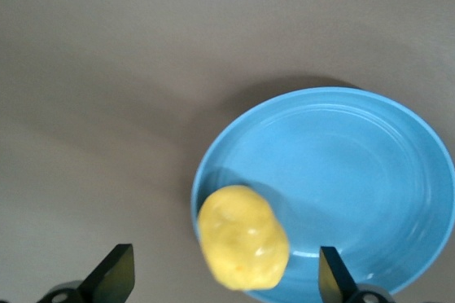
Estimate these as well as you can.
Operator: Which way and how far, horizontally and vertically, to line the fingers up with the light-blue plate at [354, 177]?
Robot: right: 9.4cm and up: 1.8cm
Operator: What's the forward offset of the light-blue plate from the fingertips along the tool axis?
Robot: 8.6cm
Operator: Along the line the hand is pointing, how far ahead of the fingertips does the yellow potato lie?
Robot: 5.1cm
Operator: Please report the left/right offset of the yellow potato from the gripper.
Robot: right: 0.6cm
